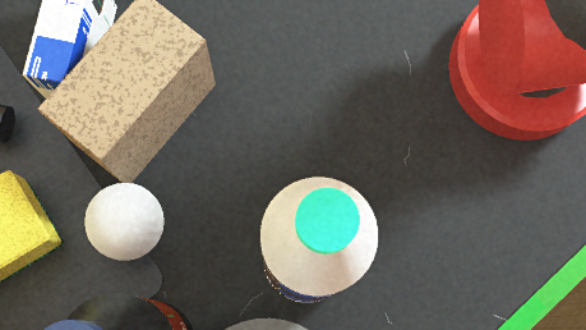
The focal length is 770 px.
Say the depth of the ball at (124, 221).
A. 50 cm B. 33 cm
Answer: A
Estimate the camera's range to the bottle at (321, 233).
A. 78 cm B. 35 cm C. 52 cm
Answer: B
what's the real distance point (549, 129) to point (578, 310)
A. 76 cm B. 20 cm C. 10 cm D. 39 cm
Answer: A
Which is the more faraway one, point (578, 310) or point (86, 50)?
A. point (86, 50) B. point (578, 310)
Answer: B
What's the distance to point (513, 326) from the camera position?
A. 74 cm B. 241 cm C. 133 cm D. 41 cm
Answer: C
From the ball at (124, 221), how far is the bottle at (321, 233)?
A. 58 cm B. 40 cm C. 28 cm D. 19 cm
Answer: D
From the camera's point of view, how much farther is point (479, 123) than point (155, 17)?
A. 46 cm B. 26 cm C. 15 cm D. 8 cm
Answer: D
